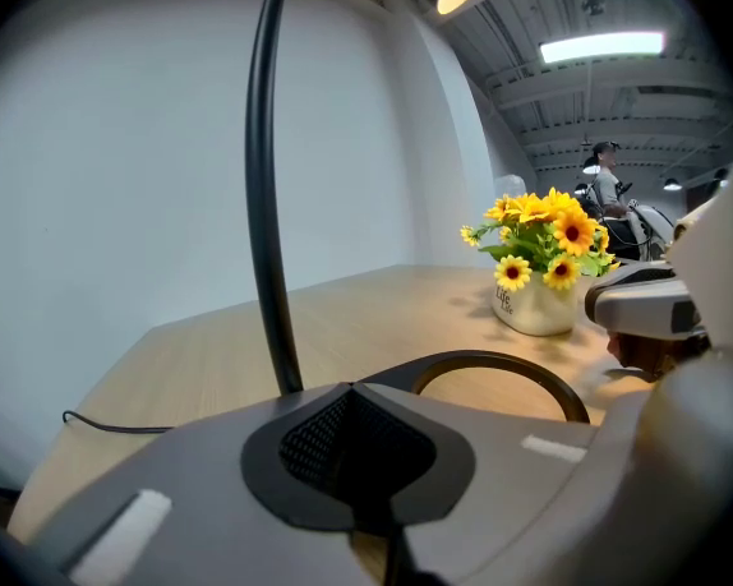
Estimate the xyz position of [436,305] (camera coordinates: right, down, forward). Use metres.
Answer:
(0.128, 0.024, 0.346)

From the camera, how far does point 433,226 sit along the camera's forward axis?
1.101m

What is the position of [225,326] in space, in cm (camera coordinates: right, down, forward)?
(-29.4, 7.2, 34.2)

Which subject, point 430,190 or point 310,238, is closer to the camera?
point 310,238

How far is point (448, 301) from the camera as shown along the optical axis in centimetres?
35.7

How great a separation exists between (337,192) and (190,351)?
0.732m

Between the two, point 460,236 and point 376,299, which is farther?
point 460,236

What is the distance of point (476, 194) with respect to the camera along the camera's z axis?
3.260 ft

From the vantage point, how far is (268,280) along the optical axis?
7.2cm

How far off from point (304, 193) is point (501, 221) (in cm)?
65.5

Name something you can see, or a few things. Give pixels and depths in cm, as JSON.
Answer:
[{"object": "pole", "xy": [267, 179], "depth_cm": 6.2}]

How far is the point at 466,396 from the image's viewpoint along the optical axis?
0.459ft

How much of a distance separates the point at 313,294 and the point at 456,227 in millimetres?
891

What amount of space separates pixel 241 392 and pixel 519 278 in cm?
30.3

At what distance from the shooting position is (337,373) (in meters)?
0.191

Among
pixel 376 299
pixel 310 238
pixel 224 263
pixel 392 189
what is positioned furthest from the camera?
pixel 392 189

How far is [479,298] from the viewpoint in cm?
35.2

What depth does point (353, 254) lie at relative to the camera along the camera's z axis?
2.678ft
